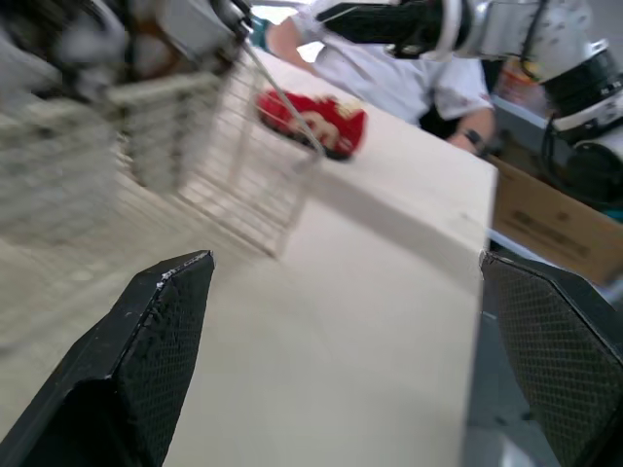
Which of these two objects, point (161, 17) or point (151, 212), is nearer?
point (161, 17)

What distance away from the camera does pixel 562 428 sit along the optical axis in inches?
2.71

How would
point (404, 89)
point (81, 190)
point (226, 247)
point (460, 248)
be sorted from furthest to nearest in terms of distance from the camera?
point (404, 89), point (460, 248), point (226, 247), point (81, 190)

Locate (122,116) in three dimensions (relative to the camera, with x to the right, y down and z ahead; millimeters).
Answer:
(-99, -61, 197)

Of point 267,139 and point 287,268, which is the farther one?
point 267,139

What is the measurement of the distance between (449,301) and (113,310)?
0.359 meters

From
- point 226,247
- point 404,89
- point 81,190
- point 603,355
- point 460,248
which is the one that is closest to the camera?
point 603,355

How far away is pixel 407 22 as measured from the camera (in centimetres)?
32.8

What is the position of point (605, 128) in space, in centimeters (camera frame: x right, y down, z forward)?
(27.5, -9.7, 35.5)

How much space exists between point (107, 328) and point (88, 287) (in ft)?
0.767

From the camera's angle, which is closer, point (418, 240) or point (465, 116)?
point (418, 240)

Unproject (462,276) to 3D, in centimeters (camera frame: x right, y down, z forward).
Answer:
(16.3, 4.8, 41.7)

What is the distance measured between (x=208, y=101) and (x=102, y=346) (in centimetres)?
20.9

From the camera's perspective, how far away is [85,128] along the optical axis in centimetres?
17.5

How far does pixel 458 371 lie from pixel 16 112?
0.330 meters

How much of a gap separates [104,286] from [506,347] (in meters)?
0.261

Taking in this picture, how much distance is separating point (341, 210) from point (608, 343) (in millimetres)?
379

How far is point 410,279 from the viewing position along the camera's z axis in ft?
1.258

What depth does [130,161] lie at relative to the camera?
0.240m

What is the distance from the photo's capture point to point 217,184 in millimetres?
391

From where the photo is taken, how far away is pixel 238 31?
0.217 m

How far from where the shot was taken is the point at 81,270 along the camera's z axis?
269 millimetres

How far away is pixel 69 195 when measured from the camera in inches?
7.64
